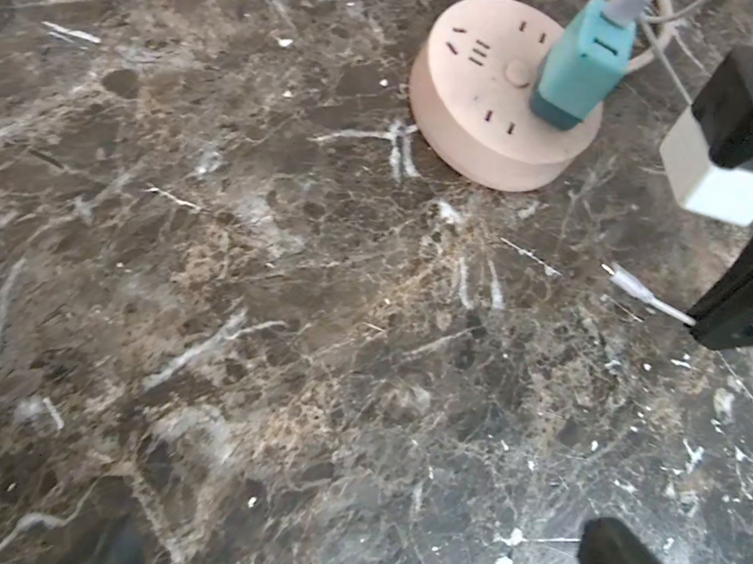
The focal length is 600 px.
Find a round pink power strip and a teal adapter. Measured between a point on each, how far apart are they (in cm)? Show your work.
Round pink power strip: pixel (491, 39), depth ≈ 32.3 cm
Teal adapter: pixel (587, 62), depth ≈ 27.2 cm
Gap in the image plane ≈ 3.9 cm
Depth gap = 32.3 - 27.2 = 5.1 cm
Distance = √(gap in the image plane² + depth gap²) = √(3.9² + 5.1²) = 6.4 cm
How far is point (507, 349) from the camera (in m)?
0.283
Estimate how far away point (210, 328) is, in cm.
25.1
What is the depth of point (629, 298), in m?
0.314
